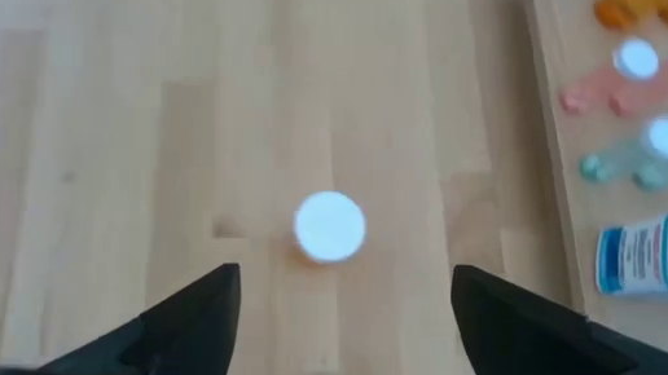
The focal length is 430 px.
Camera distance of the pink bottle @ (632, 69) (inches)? From the viewpoint of this photo, the pink bottle @ (632, 69) is 10.9 in away.
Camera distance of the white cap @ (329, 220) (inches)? From the viewpoint of this photo, the white cap @ (329, 220) is 10.6 in away.
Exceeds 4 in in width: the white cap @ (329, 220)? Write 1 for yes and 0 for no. 0
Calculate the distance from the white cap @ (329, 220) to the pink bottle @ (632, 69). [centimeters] The distance separating the white cap @ (329, 220) and the pink bottle @ (632, 69) is roughly 22.5 cm.
